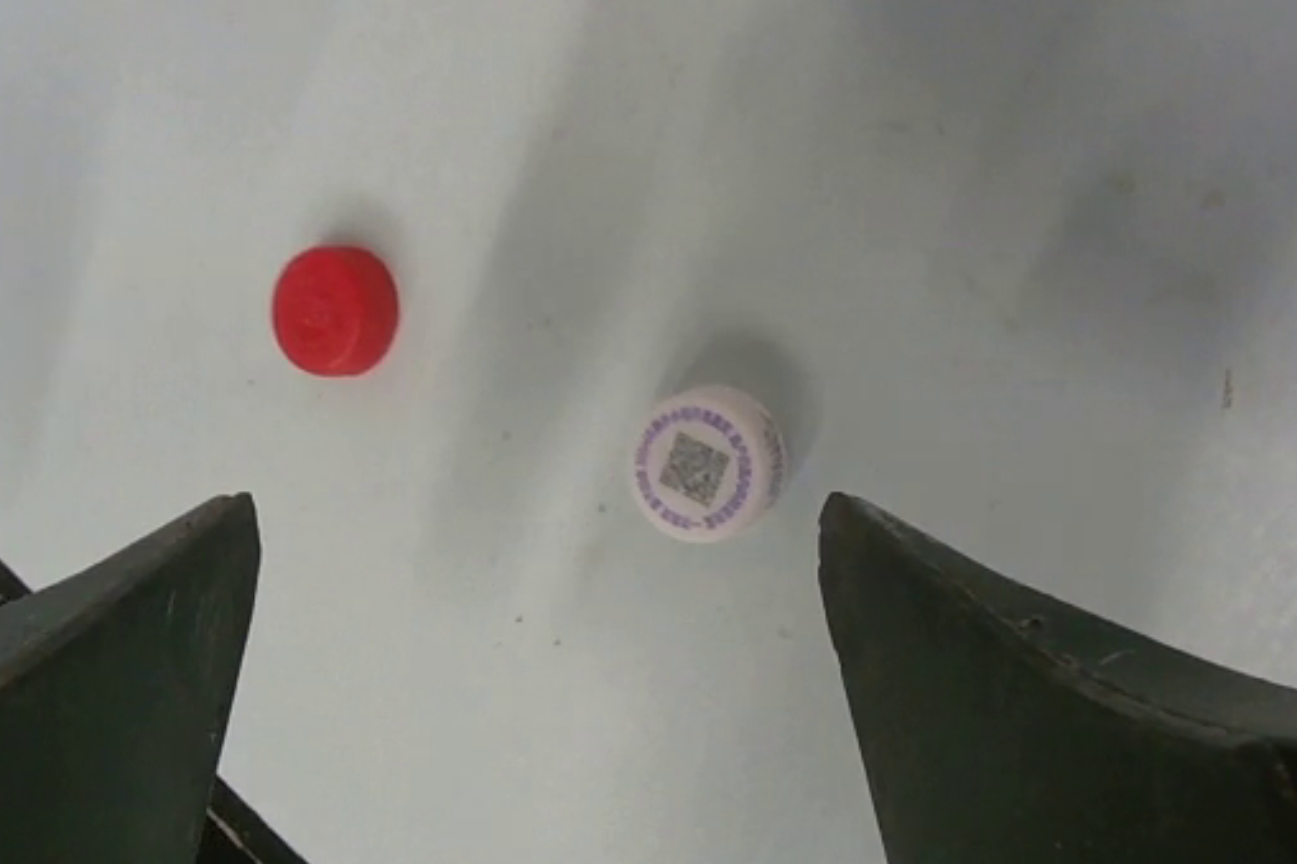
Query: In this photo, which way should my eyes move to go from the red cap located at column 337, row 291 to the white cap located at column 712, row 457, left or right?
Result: Right.
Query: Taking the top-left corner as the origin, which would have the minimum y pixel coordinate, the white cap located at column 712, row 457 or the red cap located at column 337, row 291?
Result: The red cap.
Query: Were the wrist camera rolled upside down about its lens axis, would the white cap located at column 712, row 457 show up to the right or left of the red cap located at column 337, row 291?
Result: Left.
